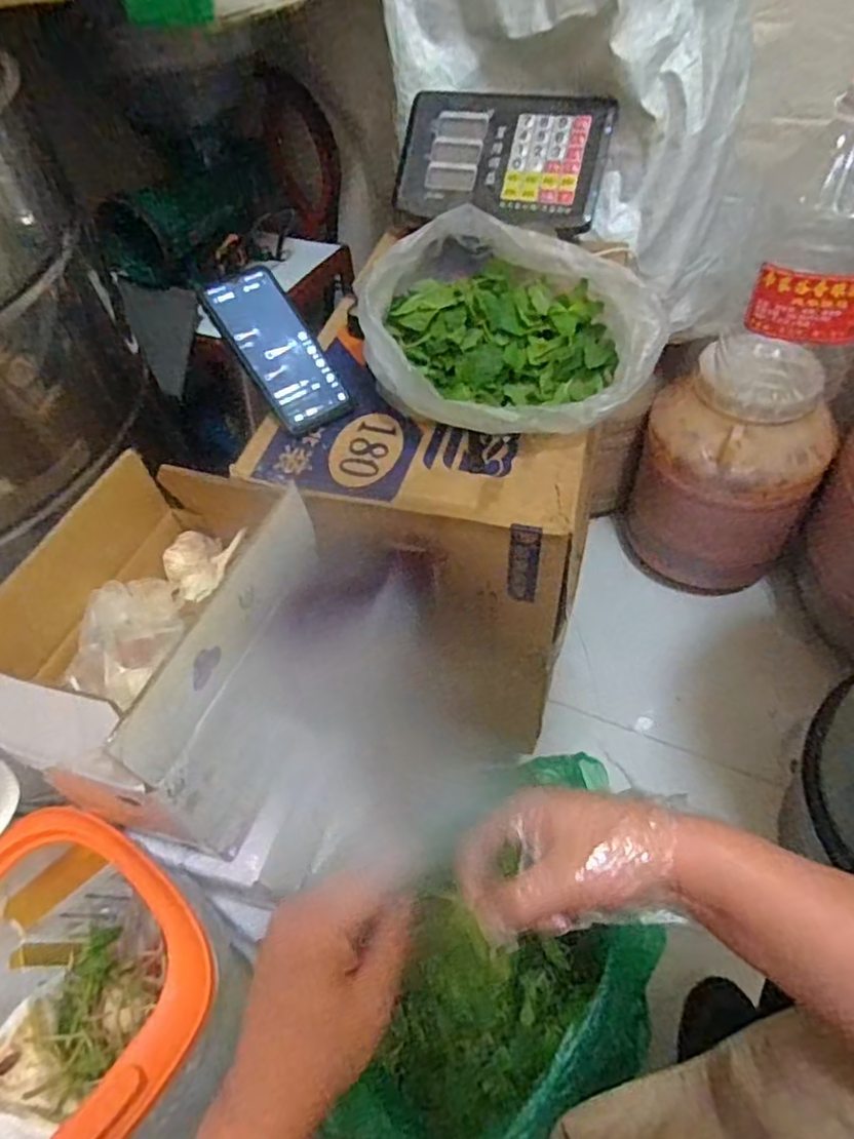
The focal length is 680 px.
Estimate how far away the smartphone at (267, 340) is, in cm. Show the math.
Edges: (227, 277), (327, 424)
True size across the view ≈ 16.6 cm
Apparent size = √((327 − 227)² + (424 − 277)²) = 178 px
Distance from the camera = focal length × true size / apparent size = 680 × 16.6 / 178 = 63.4 cm
